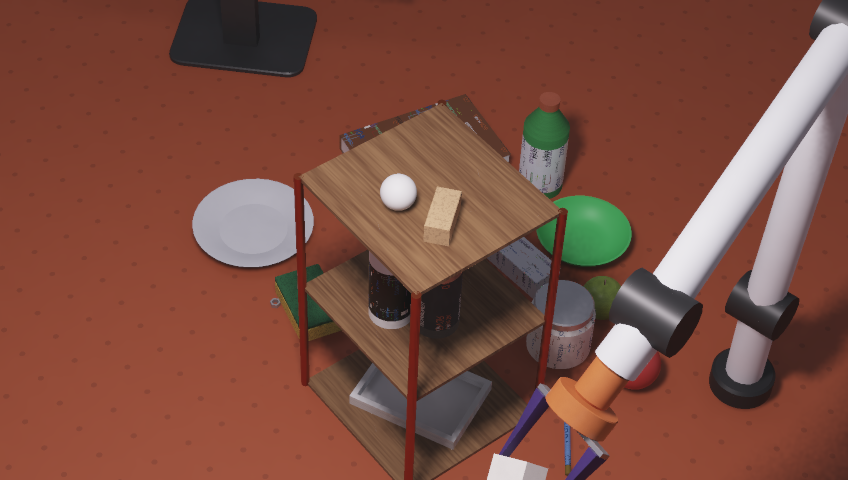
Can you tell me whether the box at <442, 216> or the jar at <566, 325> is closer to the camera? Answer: The box
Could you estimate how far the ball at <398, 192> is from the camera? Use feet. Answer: 6.3 feet
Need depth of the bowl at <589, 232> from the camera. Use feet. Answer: 8.2 feet
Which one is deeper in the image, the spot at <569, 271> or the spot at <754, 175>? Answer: The spot at <569, 271>
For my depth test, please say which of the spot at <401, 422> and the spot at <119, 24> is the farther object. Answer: The spot at <119, 24>
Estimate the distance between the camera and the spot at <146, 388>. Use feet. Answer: 7.5 feet
